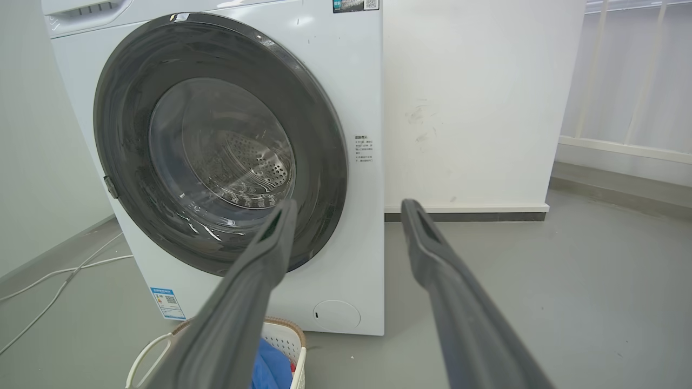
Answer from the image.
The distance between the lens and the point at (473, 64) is 35.5 inches.
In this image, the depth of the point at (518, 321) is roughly 26.6 inches.
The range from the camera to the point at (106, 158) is 19.8 inches.
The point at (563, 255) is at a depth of 35.1 inches.
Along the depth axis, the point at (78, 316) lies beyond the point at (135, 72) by 14.4 inches.
